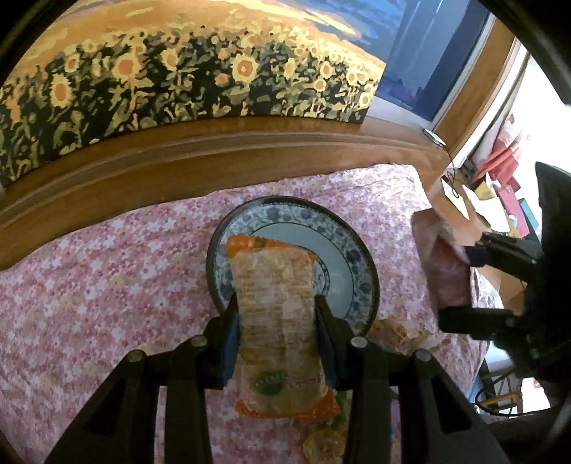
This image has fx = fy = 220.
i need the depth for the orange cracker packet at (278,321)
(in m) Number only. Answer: 0.097
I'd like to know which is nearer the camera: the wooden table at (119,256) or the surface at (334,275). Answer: wooden table at (119,256)
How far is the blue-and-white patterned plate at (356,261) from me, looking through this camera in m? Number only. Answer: 0.233
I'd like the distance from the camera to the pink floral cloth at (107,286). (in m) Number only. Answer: 0.143
